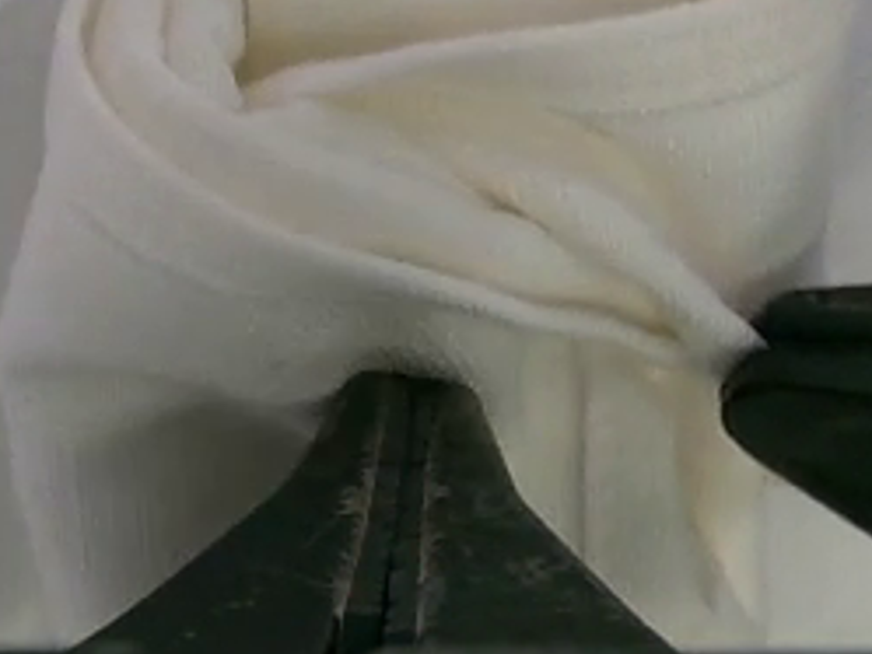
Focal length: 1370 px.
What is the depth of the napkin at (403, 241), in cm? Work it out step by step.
Actual span ~ 8.0 cm
Opposite edges: (24, 237), (815, 246)
Apparent span = sqrt((815 - 24)**2 + (246 - 237)**2) = 791 px
Depth = focal length * actual span / apparent span = 1370 * 8.0 / 791 = 13.9 cm
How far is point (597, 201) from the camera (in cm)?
13.0
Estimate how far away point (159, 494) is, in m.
0.14
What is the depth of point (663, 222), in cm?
13.6
